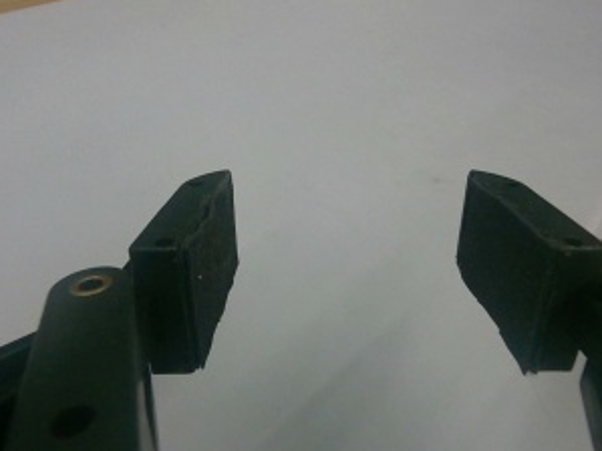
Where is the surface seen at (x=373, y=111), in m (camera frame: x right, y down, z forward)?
(0.043, -0.067, 0.255)

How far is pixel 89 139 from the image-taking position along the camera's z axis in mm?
226

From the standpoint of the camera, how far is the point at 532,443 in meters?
0.131

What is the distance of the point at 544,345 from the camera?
80mm

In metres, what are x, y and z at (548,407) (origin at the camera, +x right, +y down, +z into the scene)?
(0.081, 0.060, 0.139)

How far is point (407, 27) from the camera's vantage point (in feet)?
1.113

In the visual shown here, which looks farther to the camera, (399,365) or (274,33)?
(274,33)

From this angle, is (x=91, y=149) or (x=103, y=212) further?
(x=91, y=149)

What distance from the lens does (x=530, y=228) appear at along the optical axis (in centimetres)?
8.0

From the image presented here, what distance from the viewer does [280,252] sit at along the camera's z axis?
18.0 centimetres

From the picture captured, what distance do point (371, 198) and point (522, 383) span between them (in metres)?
0.099

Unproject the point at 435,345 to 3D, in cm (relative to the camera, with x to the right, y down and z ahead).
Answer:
(4.8, 4.3, 15.3)

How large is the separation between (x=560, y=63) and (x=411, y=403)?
0.953 feet

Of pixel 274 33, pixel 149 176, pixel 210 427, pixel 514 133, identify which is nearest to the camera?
pixel 210 427

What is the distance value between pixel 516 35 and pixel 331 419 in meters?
0.339

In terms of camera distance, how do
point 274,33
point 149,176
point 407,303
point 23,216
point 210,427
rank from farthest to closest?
point 274,33, point 149,176, point 23,216, point 407,303, point 210,427

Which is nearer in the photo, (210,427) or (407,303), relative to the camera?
(210,427)

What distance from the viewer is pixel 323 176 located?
0.702 ft

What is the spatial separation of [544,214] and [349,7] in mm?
332

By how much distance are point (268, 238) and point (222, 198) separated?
88 millimetres

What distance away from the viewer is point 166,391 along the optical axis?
14.0 cm

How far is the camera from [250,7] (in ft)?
1.158
